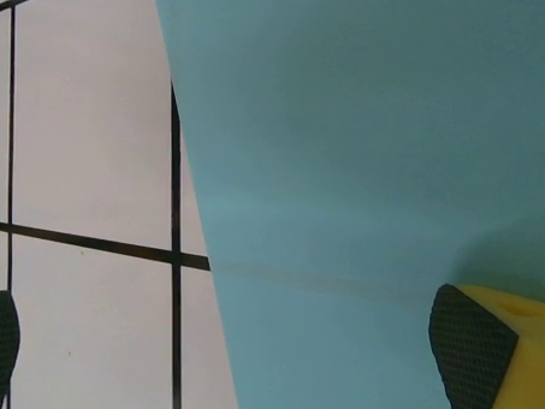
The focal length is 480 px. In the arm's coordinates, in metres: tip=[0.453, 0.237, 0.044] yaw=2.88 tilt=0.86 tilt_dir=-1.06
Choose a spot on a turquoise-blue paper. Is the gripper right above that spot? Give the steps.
Turquoise-blue paper: pixel (378, 11)
Where the gripper would land: (301, 287)
Gap right in the image: about 0.023 m
Gap up in the image: about 0.063 m
Image right, in the arm's axes = (cos(yaw), sin(yaw)) = (cos(2.88), sin(2.88)) = (-0.966, 0.259)
Image up, in the arm's axes = (-sin(yaw), cos(yaw)) = (-0.259, -0.966)
Move = gap right * image right + gap up * image up = 0.023 * (-0.966, 0.259) + 0.063 * (-0.259, -0.966) = (-0.039, -0.055) m
New position = tip + move = (0.453, 0.237) + (-0.039, -0.055) = (0.414, 0.182) m
Distance to move = sqrt((-0.039)^2 + (-0.055)^2) = 0.067 m
Lined up (within 0.02 m)? 0.067 >= 0.02, so no
